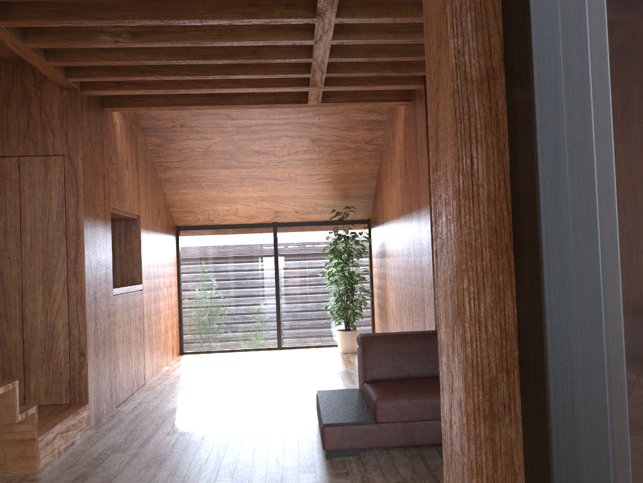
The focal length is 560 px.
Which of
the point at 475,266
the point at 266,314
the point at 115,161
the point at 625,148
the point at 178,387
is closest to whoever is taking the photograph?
the point at 625,148

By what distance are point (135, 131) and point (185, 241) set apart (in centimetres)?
195

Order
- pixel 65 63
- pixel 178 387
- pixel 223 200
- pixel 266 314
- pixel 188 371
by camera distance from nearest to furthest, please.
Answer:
1. pixel 65 63
2. pixel 178 387
3. pixel 188 371
4. pixel 223 200
5. pixel 266 314

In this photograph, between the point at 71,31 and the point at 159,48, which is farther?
the point at 159,48

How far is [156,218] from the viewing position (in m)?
5.78

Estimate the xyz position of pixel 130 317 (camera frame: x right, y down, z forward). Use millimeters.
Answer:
(-1708, 618, 4746)

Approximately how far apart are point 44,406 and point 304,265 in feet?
12.0

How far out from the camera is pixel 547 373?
1.61 ft

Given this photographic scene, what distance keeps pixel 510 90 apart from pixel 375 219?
598 centimetres

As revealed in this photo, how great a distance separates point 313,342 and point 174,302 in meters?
1.73

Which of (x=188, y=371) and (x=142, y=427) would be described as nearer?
(x=142, y=427)

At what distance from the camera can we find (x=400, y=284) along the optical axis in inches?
201

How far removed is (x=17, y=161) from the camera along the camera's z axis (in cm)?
375

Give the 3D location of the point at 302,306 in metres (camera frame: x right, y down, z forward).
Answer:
(-0.35, 0.76, 6.87)

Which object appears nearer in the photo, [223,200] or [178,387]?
[178,387]

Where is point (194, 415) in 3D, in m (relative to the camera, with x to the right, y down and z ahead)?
(-0.97, 1.22, 3.98)

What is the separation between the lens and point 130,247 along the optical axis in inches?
204

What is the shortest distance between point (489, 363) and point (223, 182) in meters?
5.80

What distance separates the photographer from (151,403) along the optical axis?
14.4ft

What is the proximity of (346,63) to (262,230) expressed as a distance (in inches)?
137

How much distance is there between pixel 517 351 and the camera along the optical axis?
551mm

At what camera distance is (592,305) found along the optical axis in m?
0.46

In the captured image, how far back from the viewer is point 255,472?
2.85 meters
